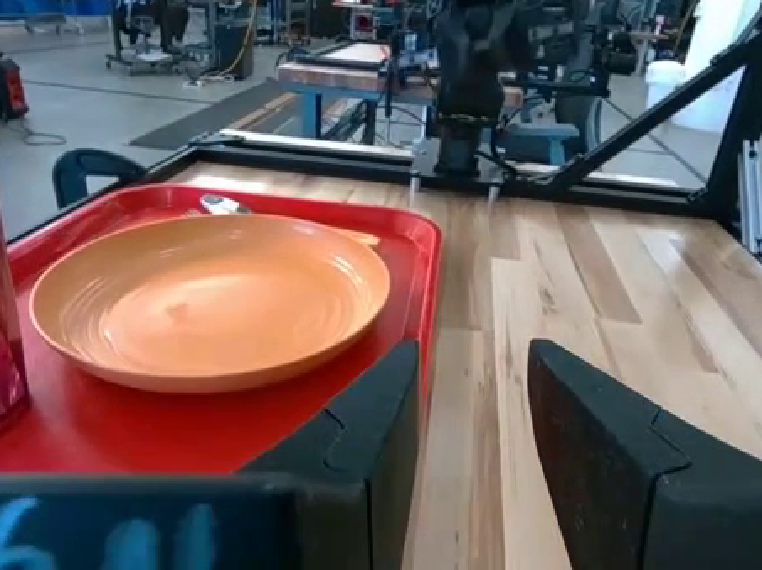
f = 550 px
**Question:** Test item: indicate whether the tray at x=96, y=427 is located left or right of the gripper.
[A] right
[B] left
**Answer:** B

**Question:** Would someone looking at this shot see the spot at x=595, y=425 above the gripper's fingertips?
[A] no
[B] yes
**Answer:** A

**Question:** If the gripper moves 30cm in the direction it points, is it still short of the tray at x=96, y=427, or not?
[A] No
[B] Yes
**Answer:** A

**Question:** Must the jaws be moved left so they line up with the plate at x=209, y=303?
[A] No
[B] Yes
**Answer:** B

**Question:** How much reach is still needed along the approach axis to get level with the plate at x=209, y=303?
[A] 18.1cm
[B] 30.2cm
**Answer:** B

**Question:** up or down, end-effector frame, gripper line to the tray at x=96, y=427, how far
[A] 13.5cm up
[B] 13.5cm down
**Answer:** B

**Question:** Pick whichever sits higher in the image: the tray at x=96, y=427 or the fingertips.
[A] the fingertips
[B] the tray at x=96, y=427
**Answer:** A

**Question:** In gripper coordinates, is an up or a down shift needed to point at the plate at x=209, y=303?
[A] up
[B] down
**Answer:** B

